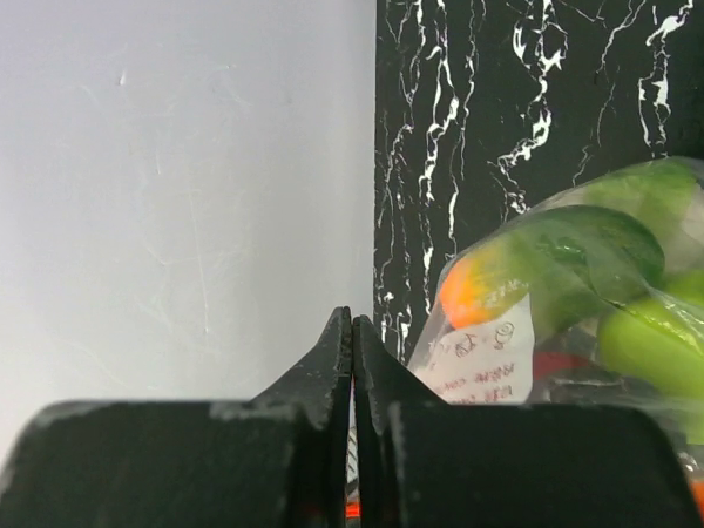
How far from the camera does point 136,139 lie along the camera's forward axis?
497 millimetres

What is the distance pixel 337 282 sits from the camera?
0.676 metres

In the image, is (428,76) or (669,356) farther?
(428,76)

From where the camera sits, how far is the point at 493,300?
0.224m

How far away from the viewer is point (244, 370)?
64.0 cm

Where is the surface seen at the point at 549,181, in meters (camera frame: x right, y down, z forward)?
(0.160, -0.067, 0.368)

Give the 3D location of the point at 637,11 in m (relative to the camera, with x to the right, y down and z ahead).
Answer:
(0.186, -0.164, 0.292)

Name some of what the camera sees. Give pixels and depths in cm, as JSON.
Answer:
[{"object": "fake food", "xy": [588, 258], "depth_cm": 21.5}]

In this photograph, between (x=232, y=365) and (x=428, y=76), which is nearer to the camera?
(x=428, y=76)

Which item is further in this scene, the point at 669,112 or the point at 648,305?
the point at 669,112

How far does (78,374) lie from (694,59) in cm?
63.7

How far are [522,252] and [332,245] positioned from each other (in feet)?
1.445

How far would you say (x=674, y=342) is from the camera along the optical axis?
18.0 cm

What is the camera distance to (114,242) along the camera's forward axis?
514 mm

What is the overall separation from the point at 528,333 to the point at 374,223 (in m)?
0.408

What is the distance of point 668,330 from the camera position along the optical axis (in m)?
0.183

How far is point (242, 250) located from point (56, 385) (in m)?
0.260

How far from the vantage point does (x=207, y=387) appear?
61.8 cm
